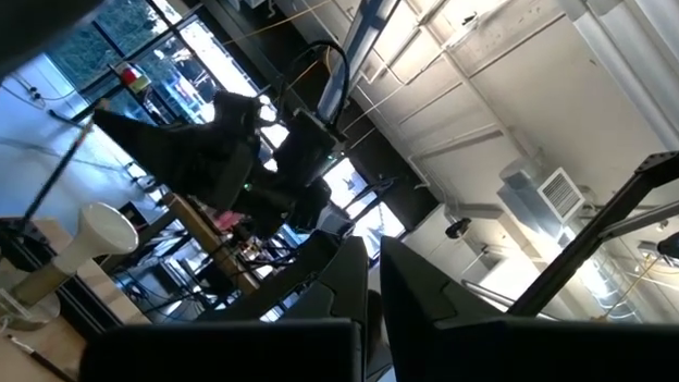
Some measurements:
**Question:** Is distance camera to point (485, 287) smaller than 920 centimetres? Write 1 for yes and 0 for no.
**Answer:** 1

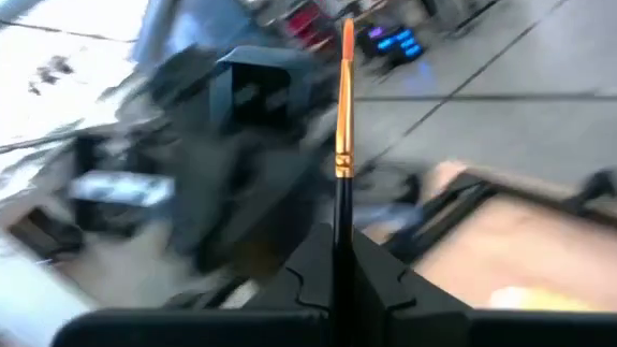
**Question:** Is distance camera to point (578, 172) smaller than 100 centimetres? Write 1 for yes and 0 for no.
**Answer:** 0

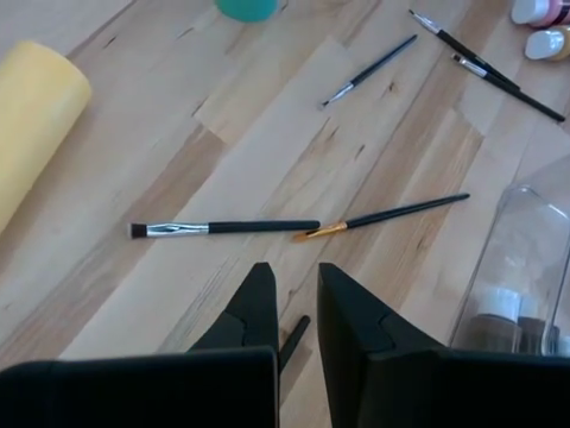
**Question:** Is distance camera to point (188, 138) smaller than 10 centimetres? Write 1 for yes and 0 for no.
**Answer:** 0

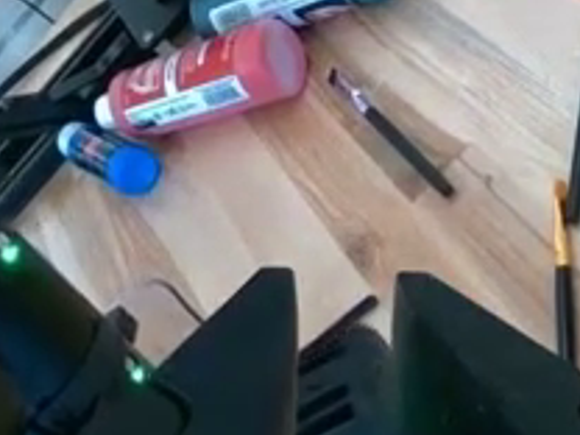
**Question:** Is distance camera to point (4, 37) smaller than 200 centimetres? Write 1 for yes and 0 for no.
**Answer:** 1

